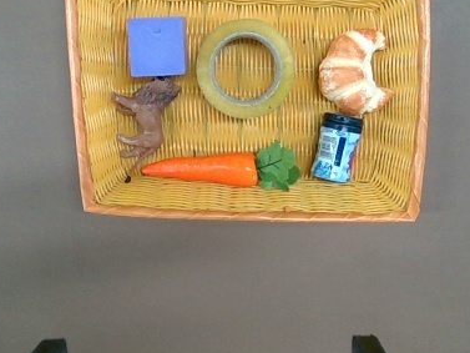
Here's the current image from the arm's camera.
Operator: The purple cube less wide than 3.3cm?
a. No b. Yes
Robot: a.
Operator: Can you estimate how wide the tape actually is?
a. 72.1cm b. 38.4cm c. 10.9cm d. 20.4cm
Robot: c.
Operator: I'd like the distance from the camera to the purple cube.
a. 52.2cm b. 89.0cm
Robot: a.
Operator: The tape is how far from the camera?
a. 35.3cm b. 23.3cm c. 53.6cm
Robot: c.
